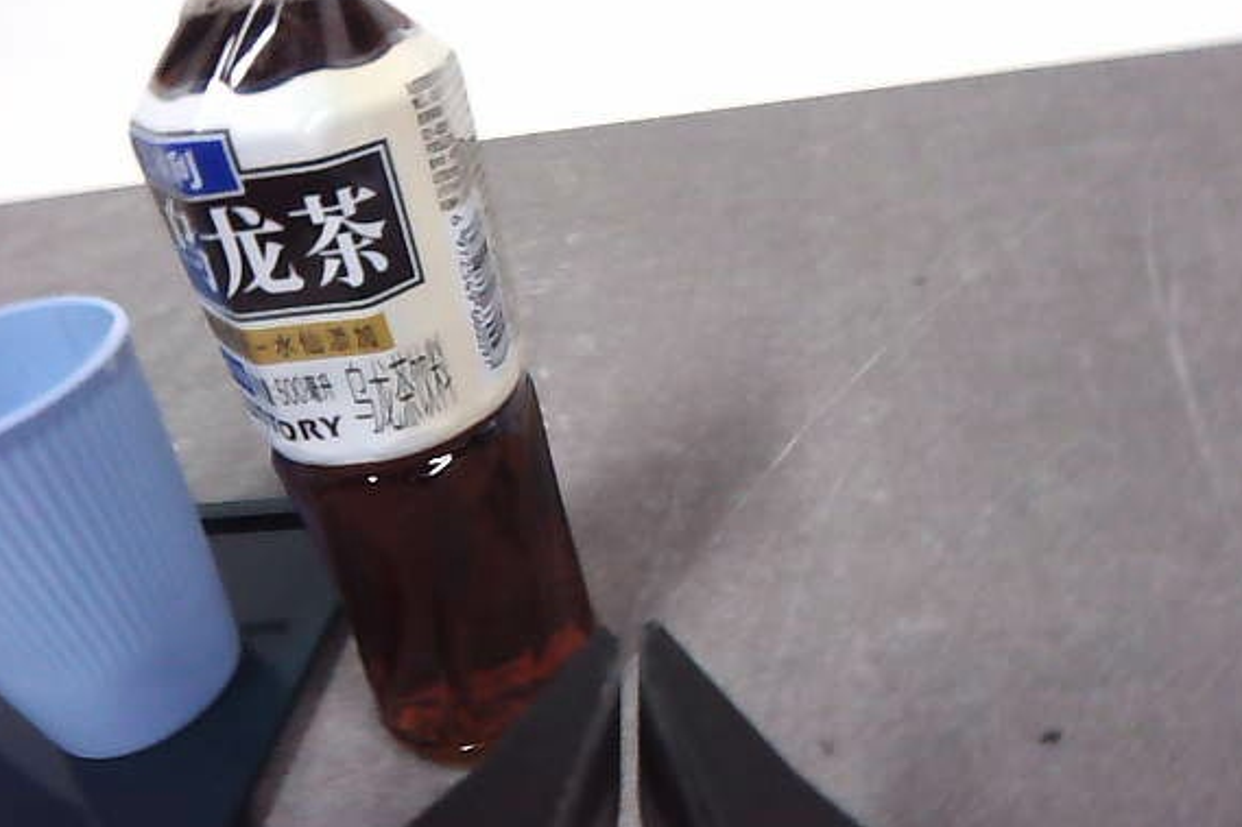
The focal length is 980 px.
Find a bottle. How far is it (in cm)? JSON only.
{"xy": [304, 136], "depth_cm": 16.7}
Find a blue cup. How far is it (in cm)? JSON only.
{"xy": [62, 568], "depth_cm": 24.3}
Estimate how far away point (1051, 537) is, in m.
0.294
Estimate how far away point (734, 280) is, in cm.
46.7
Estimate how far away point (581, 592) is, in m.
0.259
